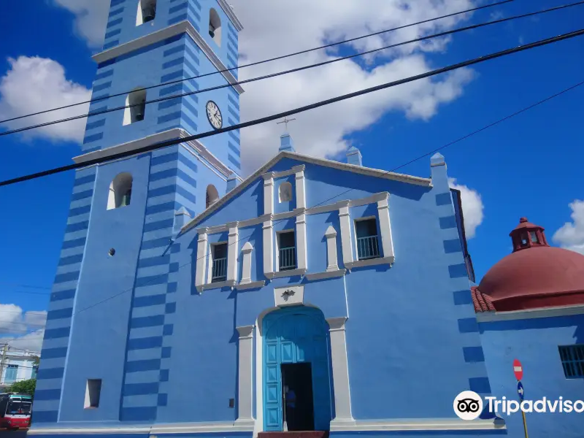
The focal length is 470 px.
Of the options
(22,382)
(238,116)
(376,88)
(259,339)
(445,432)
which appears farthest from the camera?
(22,382)

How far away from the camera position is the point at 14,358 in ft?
209

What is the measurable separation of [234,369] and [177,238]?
5556 mm

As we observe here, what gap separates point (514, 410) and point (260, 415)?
7.31 meters

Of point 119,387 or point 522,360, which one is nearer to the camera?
point 522,360

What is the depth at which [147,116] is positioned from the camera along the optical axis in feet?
66.7

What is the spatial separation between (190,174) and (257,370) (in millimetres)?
8647

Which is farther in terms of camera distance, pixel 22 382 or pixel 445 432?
pixel 22 382

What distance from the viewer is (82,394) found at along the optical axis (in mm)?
16827

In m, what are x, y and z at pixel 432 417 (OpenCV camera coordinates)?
(3.72, 5.27, 12.38)

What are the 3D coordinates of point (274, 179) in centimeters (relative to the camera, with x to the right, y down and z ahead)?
(-63, -143, 1706)

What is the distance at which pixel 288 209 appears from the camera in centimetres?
1642

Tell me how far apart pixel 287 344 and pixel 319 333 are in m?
1.13

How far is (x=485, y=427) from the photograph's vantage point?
463 inches

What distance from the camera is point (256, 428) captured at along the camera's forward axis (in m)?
14.1

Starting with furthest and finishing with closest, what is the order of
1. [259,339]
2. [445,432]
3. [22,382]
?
[22,382]
[259,339]
[445,432]

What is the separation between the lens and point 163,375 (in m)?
15.8

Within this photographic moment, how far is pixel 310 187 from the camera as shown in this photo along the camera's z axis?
16364mm

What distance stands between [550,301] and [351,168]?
7800 millimetres

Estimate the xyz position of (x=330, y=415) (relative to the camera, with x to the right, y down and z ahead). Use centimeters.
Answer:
(113, 579, 1380)

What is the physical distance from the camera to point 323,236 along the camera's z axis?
15.4 m

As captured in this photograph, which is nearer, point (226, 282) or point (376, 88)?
point (376, 88)

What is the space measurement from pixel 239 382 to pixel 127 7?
19.3 meters
